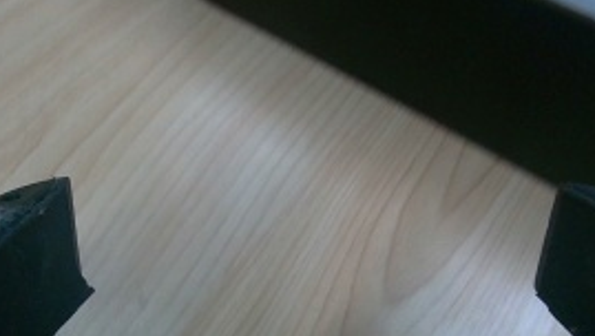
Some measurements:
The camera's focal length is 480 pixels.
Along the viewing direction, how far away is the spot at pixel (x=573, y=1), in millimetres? It's roughly 154 millimetres from the lens.
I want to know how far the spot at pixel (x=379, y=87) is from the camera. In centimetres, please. About 18.9 centimetres.
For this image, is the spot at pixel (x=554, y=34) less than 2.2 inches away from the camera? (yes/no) no
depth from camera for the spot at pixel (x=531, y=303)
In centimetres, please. Approximately 15.3 centimetres.
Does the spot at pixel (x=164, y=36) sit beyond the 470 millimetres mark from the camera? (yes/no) no
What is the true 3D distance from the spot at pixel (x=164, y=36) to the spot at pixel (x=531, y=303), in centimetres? approx 16.9 centimetres
